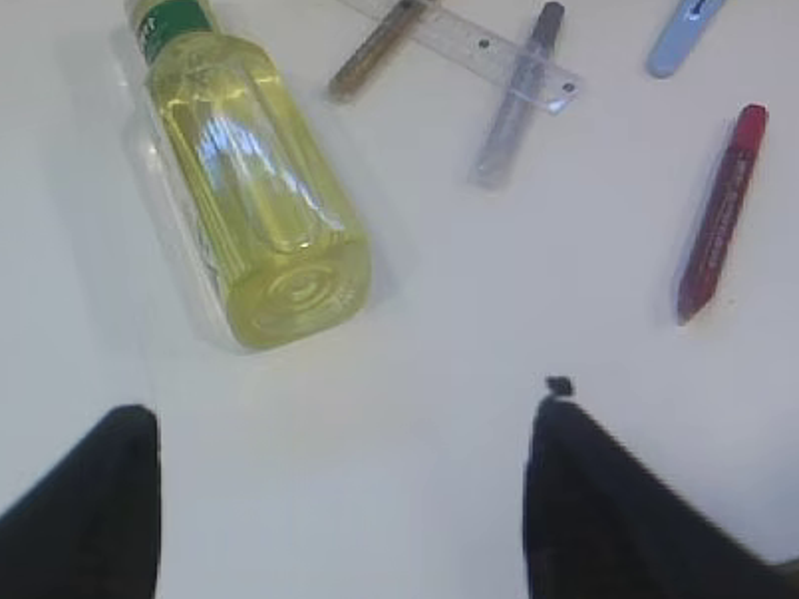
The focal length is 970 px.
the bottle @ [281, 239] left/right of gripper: left
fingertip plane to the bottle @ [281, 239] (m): 0.239
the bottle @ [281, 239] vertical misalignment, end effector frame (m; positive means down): 0.069
